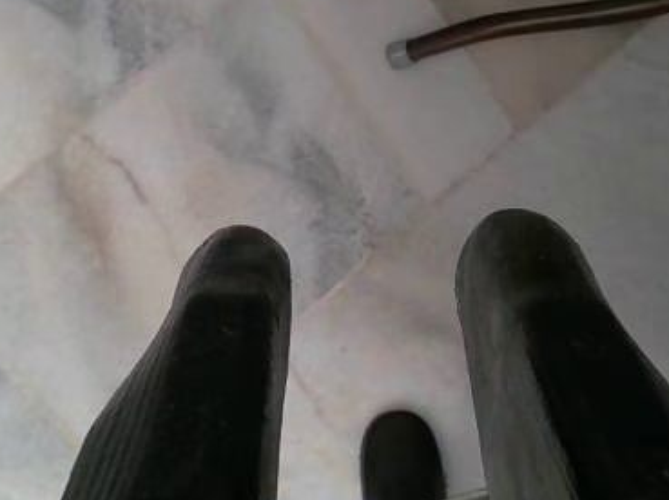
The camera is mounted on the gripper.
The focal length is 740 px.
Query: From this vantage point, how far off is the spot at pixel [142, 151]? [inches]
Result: 27.0 inches.
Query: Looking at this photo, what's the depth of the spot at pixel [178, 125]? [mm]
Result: 689 millimetres.
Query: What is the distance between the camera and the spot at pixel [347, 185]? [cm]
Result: 69.0 centimetres.
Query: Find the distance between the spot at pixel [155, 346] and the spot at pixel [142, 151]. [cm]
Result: 63.7 centimetres.
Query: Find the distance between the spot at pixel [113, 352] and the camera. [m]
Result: 0.665 metres.
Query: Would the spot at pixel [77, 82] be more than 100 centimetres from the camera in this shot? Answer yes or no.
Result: No.
